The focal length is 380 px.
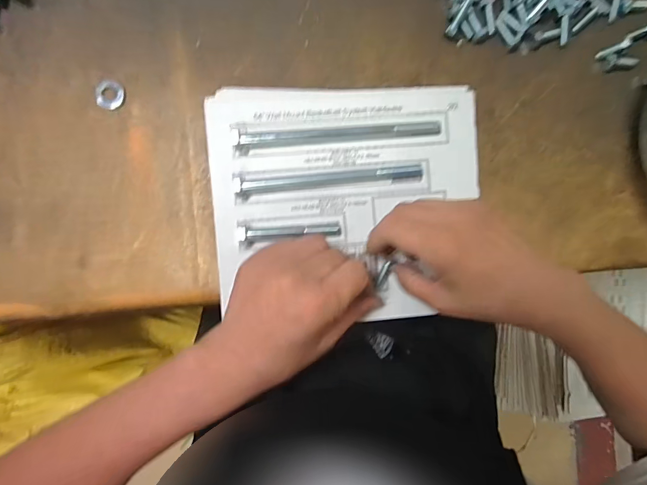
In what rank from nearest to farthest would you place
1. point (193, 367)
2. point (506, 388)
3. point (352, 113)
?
point (193, 367) → point (352, 113) → point (506, 388)

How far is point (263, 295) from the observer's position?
245 mm

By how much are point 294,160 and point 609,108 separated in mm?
311

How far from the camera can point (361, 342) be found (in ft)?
1.290

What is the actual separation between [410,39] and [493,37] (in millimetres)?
79

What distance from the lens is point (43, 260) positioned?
1.147 feet

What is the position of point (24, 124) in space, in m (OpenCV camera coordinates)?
(-0.251, -0.098, 0.358)

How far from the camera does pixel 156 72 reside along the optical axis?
358 mm

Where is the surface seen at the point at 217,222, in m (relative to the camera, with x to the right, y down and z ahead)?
(-0.084, -0.014, 0.323)

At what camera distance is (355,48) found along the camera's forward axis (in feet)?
1.167

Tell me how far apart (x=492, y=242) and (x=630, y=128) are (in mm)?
243

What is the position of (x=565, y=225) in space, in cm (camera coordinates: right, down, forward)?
(23.9, -1.6, 35.0)

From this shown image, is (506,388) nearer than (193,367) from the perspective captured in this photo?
No

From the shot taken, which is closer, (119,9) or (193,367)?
(193,367)

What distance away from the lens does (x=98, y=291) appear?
0.346 m

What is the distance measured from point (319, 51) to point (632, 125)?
12.11 inches

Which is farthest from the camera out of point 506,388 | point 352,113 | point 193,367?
point 506,388

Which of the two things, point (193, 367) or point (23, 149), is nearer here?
point (193, 367)

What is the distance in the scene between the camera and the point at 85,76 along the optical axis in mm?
359

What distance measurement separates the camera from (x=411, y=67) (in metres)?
0.357

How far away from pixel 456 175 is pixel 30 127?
0.368m

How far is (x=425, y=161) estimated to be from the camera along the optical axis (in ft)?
1.061

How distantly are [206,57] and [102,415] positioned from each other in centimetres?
29.3
